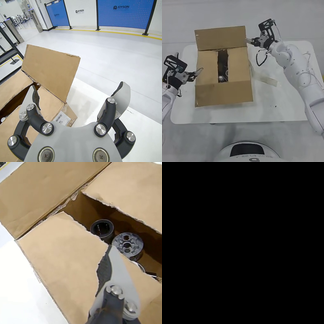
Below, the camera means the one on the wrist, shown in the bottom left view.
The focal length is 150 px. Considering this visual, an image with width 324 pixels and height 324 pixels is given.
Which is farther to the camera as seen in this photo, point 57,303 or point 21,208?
point 21,208

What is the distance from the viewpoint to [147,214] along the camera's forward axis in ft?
0.92

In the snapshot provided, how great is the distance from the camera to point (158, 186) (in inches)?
11.91

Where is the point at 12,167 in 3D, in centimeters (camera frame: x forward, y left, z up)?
(227.4, 106.1, 124.5)

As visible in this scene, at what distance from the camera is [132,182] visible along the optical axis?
314mm

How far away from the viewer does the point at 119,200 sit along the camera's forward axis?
30.1cm

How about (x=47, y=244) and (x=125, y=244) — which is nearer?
(x=47, y=244)

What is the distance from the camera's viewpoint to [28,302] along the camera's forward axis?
1.307 feet

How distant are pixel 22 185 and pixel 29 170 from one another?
0.116 feet

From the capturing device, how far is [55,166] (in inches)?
12.96

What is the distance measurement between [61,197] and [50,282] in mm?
177

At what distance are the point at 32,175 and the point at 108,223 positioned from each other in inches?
7.81

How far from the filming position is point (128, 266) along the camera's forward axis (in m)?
0.25

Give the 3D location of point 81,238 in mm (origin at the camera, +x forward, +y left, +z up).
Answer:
(283, 0, 8)

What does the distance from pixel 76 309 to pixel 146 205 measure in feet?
0.65

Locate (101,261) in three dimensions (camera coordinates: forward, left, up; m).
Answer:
(0.129, -0.015, -0.014)

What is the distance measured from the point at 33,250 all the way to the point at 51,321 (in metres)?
0.19

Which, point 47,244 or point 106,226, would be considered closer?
point 47,244

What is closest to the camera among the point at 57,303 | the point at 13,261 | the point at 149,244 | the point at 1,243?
the point at 57,303

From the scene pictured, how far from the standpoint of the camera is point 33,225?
316 millimetres

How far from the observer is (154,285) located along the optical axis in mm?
227

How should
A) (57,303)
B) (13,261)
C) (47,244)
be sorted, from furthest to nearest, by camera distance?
(13,261)
(47,244)
(57,303)

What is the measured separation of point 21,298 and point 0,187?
0.30 metres
